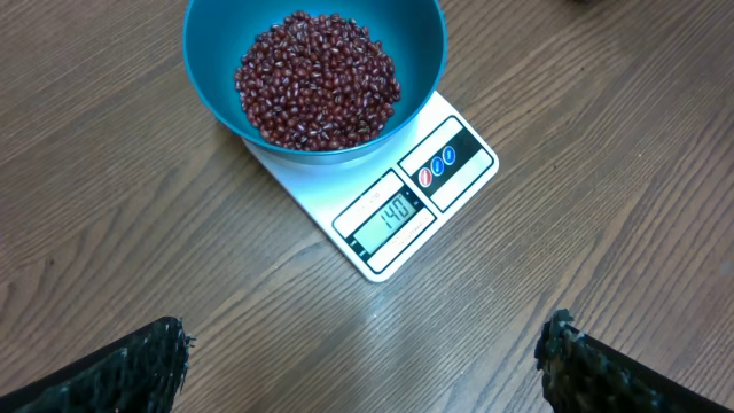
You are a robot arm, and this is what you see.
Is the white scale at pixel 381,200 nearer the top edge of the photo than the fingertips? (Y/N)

Y.

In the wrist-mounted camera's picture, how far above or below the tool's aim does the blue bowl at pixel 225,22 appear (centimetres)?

Up 7.5 cm.

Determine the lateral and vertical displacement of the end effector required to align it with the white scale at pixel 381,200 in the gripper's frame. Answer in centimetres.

Right 1.0 cm; down 5.3 cm.

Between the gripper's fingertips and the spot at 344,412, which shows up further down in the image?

The spot at 344,412.

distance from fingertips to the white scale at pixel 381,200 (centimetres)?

Approximately 20.6 cm.

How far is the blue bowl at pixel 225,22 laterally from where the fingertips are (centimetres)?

Left 10.3 cm.

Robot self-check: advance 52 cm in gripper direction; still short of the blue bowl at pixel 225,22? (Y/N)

N.

